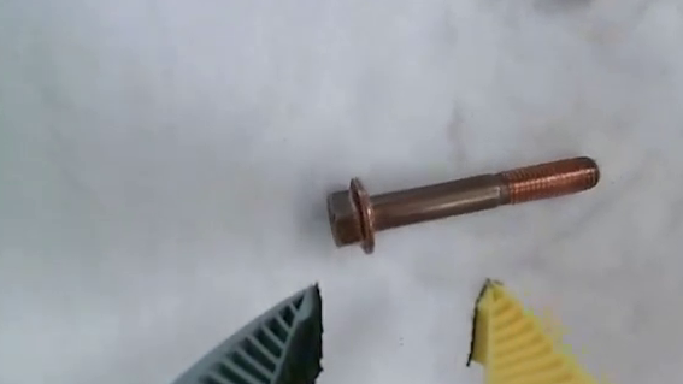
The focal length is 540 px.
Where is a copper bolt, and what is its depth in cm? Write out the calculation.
Pixel: (460, 198)
Endpoints: (329, 219), (558, 196)
Span in the image = √((558 - 329)² + (219 - 196)²) = 230 px
Real span ≈ 6.6 cm
Distance from the camera = focal length · real span / span in the image = 540 · 6.6 / 230 = 15.5 cm
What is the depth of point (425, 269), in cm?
15.9
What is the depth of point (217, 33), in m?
0.148
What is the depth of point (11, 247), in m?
0.151
